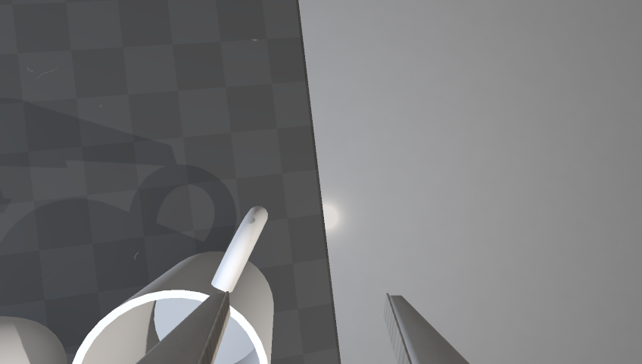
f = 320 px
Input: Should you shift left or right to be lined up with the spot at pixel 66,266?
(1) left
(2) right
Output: 1
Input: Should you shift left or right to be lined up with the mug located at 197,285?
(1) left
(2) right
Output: 1
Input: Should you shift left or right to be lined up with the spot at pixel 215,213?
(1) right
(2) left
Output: 2
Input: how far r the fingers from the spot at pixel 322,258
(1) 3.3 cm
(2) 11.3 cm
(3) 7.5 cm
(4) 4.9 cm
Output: 2
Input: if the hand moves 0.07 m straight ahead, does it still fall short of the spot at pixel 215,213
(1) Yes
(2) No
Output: 1
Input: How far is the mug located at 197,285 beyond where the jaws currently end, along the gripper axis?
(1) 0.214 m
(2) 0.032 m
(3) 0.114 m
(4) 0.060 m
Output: 2
